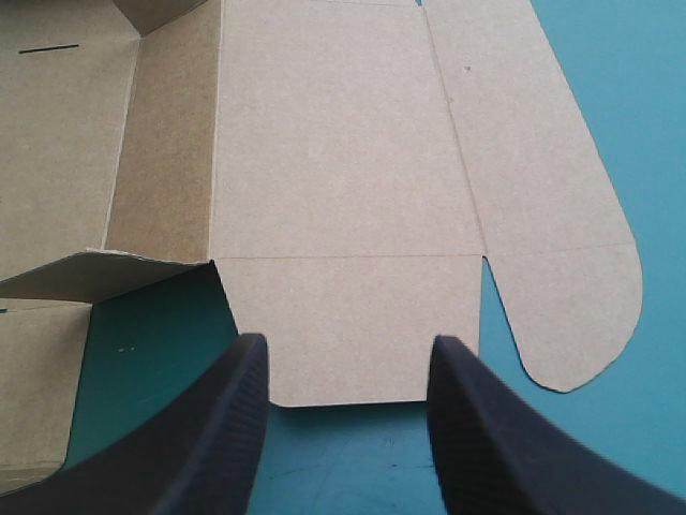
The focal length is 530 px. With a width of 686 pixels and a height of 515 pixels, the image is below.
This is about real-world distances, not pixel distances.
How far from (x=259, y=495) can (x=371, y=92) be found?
0.312 metres

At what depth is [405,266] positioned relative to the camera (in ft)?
1.149

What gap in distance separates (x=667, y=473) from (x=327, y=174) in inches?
10.81

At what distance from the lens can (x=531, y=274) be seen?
35.0cm

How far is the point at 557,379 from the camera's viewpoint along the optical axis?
0.312m

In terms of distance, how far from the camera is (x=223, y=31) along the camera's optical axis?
47.5cm

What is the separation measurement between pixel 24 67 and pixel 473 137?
43.0 cm

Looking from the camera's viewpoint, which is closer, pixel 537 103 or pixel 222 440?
pixel 222 440

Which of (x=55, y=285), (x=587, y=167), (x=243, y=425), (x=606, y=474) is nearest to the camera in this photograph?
(x=606, y=474)

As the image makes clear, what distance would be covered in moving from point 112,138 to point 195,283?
170mm

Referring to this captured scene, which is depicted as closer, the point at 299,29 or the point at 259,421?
the point at 259,421

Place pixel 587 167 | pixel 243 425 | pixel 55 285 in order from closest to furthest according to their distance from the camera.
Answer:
pixel 243 425
pixel 55 285
pixel 587 167

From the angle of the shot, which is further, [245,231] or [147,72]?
[147,72]

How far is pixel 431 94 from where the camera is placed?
0.444 metres

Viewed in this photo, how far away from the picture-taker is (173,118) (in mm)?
433

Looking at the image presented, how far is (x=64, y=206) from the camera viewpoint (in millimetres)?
420

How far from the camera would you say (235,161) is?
0.390 m

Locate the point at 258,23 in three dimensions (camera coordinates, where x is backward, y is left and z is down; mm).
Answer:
(-489, 76, -193)

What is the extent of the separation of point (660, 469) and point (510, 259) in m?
0.142

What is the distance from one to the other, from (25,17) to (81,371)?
41.3 cm

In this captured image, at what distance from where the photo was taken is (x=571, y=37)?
465mm

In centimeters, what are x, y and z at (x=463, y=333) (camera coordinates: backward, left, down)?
(-32.2, -7.4, 6.1)

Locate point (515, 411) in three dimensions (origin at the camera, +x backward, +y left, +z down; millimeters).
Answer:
(-87, -28, 29)
